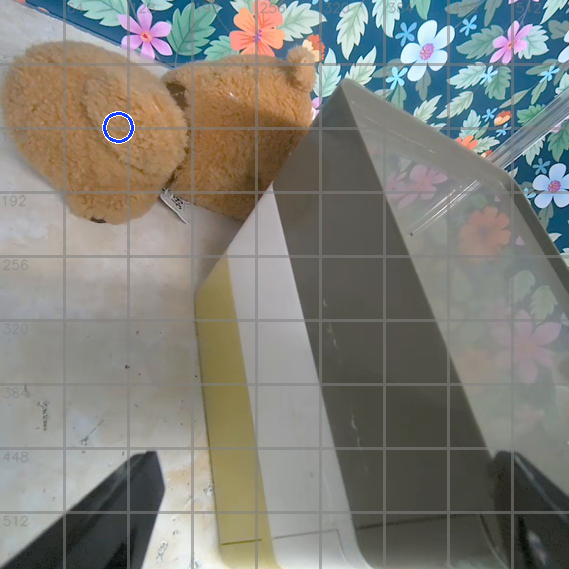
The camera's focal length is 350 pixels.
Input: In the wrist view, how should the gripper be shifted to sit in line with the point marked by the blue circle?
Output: Left by 13.7cm, up by 6.3cm.
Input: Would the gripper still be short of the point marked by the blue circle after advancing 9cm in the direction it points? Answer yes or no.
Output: Yes.
